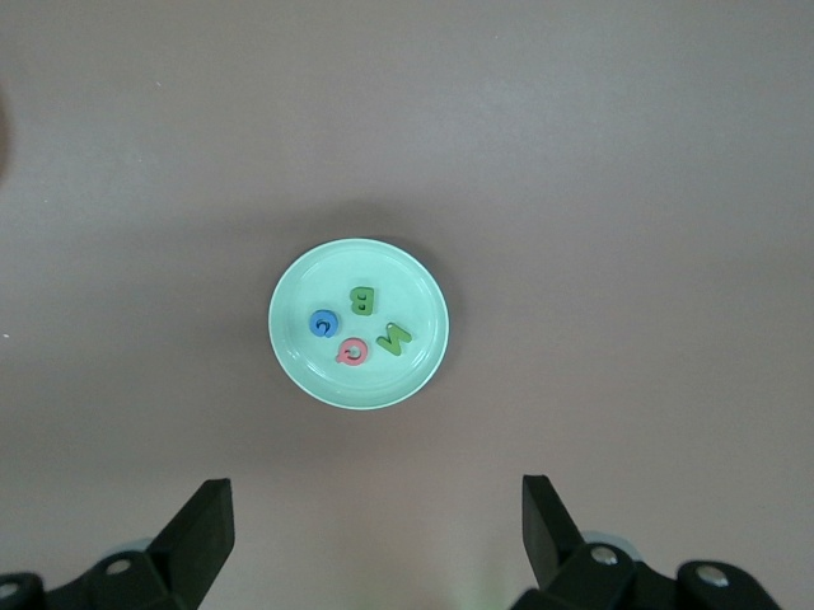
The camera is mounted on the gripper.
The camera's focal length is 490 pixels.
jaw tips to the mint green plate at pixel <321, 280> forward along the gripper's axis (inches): 15.5
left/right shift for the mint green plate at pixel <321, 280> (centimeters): 8.4 to the left
